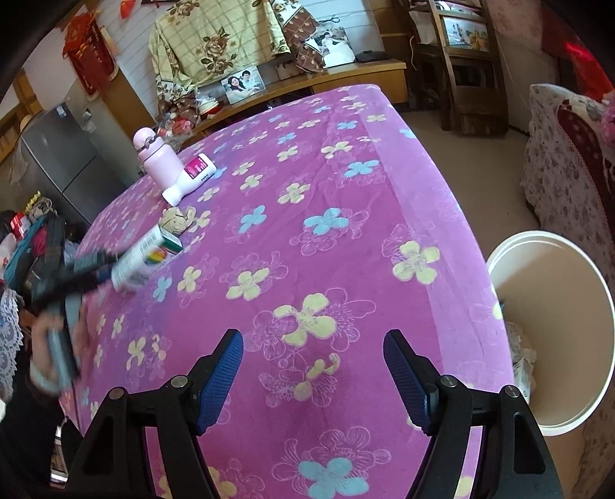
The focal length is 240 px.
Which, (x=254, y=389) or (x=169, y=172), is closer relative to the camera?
(x=254, y=389)

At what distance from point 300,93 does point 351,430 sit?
1492mm

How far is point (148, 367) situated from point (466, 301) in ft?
0.992

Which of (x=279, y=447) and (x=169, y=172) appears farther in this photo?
(x=169, y=172)

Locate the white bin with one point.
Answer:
(600,292)

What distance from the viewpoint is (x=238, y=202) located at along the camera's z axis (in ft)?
0.993

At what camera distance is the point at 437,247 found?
0.169 m

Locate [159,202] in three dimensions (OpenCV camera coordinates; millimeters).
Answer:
(-347, -165, 452)

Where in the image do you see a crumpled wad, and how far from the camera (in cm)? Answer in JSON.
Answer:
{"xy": [175, 220], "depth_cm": 28.8}

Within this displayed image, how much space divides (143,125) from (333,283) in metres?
2.145

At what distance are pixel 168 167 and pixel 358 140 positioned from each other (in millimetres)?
344

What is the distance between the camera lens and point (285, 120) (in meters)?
0.459

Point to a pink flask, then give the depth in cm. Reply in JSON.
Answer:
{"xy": [156, 157], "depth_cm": 33.3}

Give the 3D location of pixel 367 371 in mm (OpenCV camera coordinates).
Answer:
(36, 63, 139)

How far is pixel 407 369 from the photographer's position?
8.1 centimetres

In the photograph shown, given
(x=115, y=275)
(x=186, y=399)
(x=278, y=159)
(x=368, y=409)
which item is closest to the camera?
(x=186, y=399)

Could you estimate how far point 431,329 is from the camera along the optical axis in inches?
5.45

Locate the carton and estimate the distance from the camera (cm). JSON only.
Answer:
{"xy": [148, 261], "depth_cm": 26.3}

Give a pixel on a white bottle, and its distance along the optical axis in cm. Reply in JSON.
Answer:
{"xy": [190, 179], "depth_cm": 36.4}

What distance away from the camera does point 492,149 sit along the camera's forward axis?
2.623 ft

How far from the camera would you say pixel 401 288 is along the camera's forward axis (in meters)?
0.162

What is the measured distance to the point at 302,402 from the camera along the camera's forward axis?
140mm
